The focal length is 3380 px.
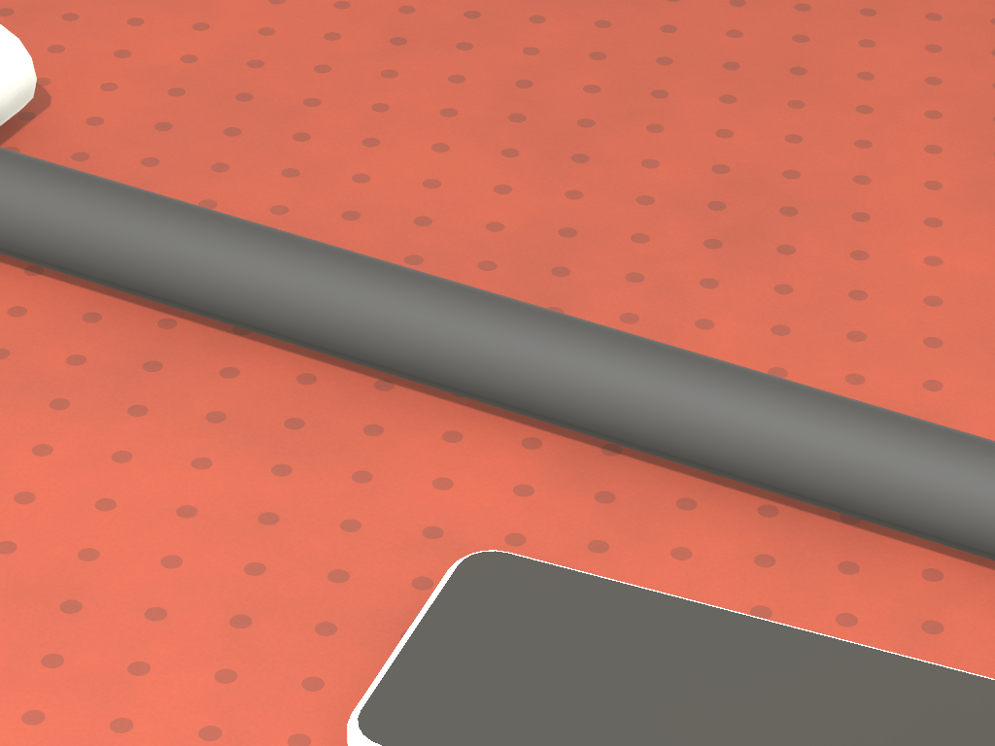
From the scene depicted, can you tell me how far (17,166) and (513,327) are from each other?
0.136 meters

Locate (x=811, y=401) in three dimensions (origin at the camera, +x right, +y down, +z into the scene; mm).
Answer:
(69, 6, 742)

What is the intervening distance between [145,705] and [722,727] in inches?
4.65

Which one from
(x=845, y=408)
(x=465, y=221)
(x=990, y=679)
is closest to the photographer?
(x=990, y=679)

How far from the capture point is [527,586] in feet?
2.340

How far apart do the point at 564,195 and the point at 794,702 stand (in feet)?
0.697

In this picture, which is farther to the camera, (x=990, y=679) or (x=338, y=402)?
(x=338, y=402)

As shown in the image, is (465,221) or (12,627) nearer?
(12,627)

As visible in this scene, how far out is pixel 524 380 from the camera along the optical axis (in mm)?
762

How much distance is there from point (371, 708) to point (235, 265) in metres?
0.148

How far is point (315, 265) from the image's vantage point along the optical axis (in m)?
0.784

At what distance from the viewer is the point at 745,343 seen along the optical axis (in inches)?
31.73

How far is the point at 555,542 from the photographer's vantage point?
2.427ft

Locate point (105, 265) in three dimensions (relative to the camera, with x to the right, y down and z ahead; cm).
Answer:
(-9.3, -2.6, 80.3)

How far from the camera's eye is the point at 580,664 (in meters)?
0.692

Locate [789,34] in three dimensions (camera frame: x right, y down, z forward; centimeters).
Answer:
(8.1, -9.4, 93.2)

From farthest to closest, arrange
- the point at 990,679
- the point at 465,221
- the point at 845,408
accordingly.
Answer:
the point at 465,221
the point at 845,408
the point at 990,679

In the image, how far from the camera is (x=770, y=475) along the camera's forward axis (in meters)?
0.743

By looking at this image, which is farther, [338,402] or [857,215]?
[857,215]

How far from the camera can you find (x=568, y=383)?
75.7 centimetres

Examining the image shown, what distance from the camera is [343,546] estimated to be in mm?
737

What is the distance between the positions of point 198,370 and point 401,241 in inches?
2.93

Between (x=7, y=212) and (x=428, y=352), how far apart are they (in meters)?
0.114
